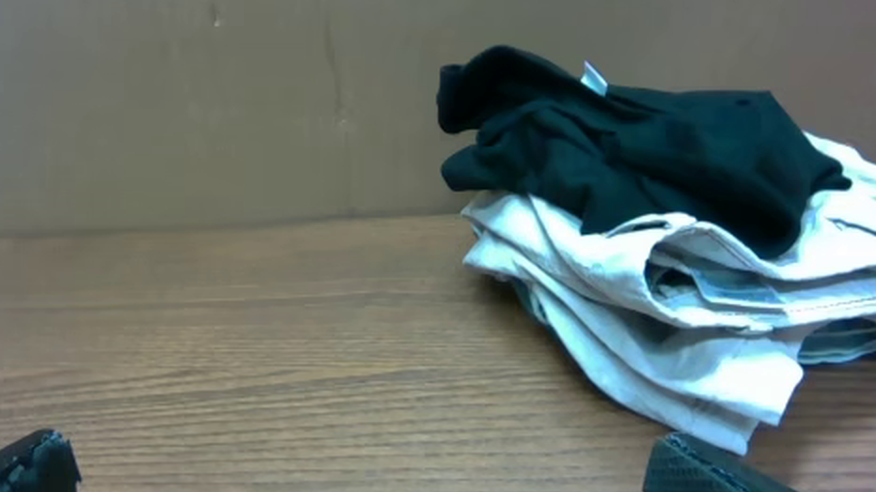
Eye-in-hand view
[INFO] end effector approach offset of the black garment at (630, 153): 257 millimeters.
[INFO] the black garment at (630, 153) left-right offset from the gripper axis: Right by 149 millimeters.
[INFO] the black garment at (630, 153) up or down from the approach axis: Down.
